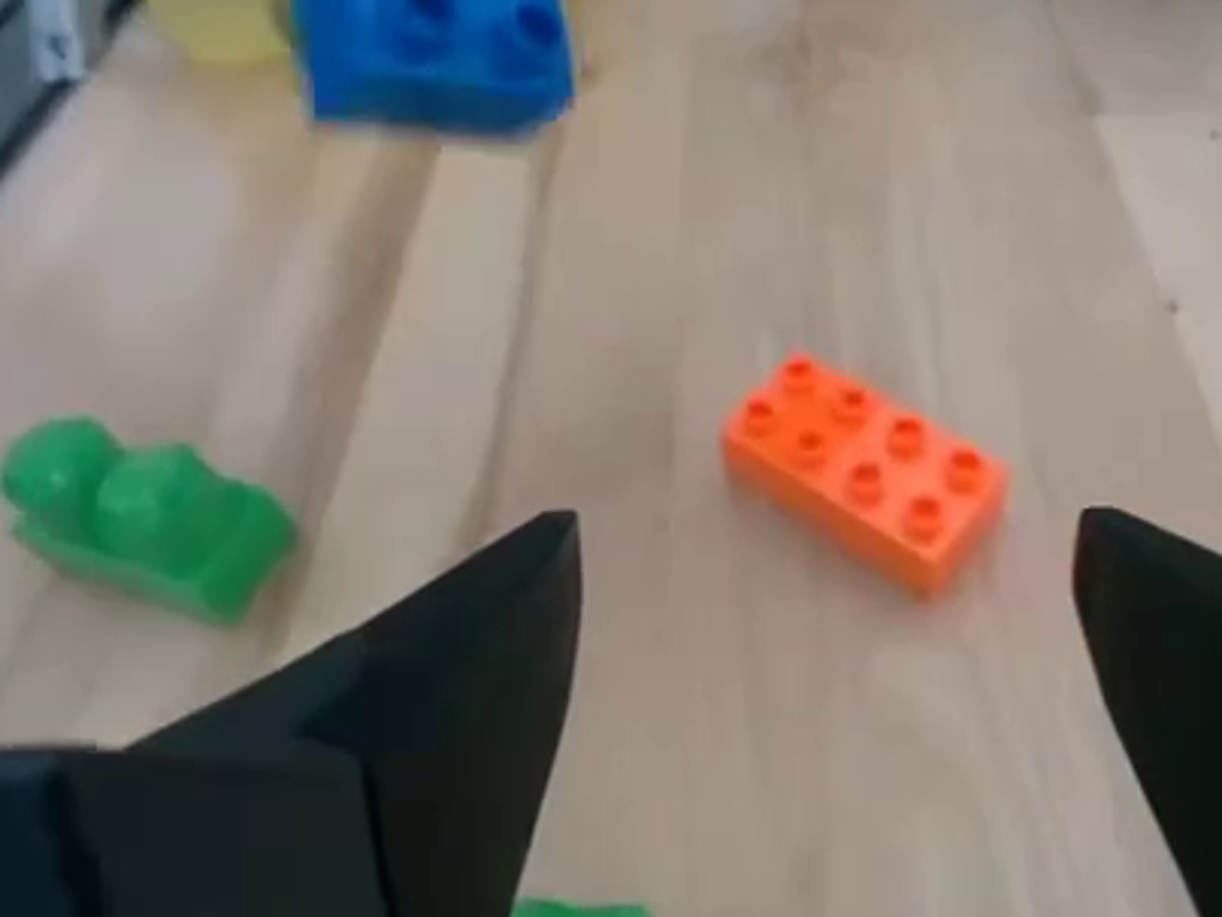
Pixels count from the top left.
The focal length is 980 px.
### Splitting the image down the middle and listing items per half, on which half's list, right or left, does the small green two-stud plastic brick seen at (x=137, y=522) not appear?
right

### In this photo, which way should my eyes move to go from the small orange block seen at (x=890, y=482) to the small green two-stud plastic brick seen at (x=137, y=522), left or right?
left

